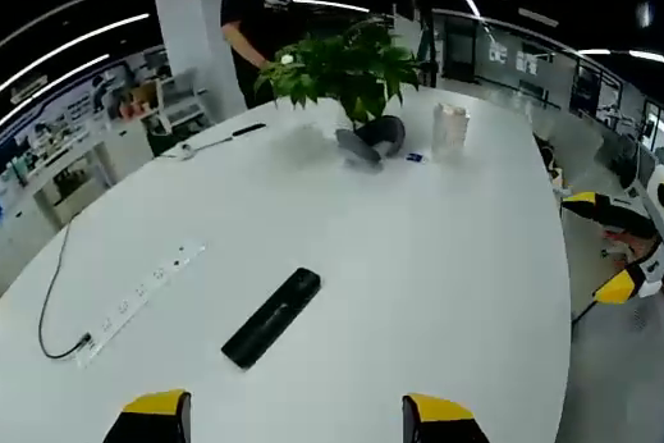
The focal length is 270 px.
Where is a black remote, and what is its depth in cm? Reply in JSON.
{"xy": [276, 314], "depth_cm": 31.9}
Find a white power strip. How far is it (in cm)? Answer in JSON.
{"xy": [140, 295], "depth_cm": 38.1}
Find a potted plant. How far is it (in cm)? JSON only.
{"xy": [356, 68], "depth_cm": 45.1}
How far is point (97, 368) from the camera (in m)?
0.293
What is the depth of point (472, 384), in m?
0.227
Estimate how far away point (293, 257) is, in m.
0.390
